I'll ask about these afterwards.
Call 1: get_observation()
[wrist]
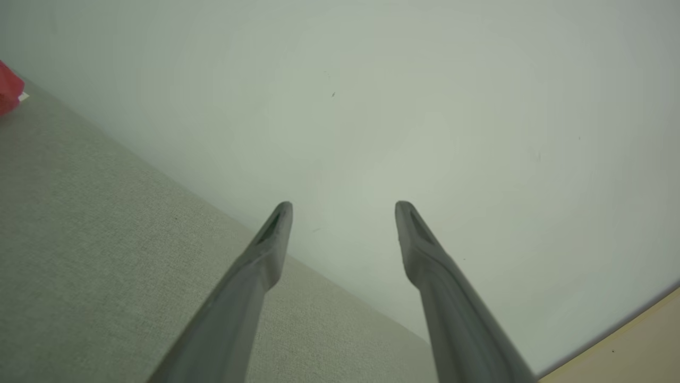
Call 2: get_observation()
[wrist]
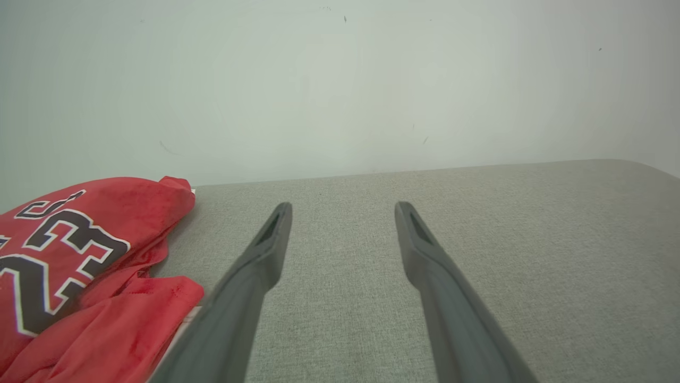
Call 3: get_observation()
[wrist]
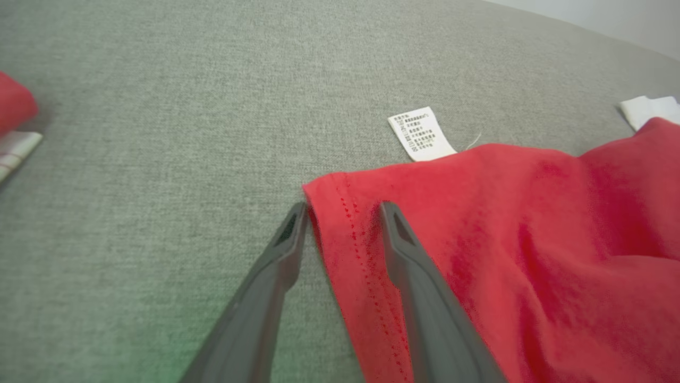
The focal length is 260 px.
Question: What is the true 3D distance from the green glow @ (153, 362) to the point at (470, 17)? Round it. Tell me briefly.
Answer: About 30cm, straight-line.

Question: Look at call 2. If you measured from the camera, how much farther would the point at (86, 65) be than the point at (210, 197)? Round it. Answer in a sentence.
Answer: The point at (86, 65) sits 6cm further back.

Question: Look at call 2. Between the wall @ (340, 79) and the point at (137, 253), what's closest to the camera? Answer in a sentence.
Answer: The point at (137, 253) sits closer.

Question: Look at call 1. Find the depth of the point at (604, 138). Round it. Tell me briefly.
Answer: Roughly 62cm from the viewpoint.

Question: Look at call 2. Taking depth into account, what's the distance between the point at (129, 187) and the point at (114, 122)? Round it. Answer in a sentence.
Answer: It's about 38cm.

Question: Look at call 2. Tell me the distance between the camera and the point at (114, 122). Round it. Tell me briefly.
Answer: Estimated at 52cm.

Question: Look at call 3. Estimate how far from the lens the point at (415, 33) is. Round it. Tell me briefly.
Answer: About 18cm from the camera.

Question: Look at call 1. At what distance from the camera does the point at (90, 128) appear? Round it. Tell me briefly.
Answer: Roughly 31cm.

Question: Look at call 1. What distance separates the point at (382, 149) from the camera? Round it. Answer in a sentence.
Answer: That's 54cm.

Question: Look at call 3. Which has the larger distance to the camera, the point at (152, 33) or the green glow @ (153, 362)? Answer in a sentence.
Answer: My answer is the point at (152, 33).

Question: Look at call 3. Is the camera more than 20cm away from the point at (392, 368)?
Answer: No.

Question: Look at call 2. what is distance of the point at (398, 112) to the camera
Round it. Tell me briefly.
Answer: 55cm or so.

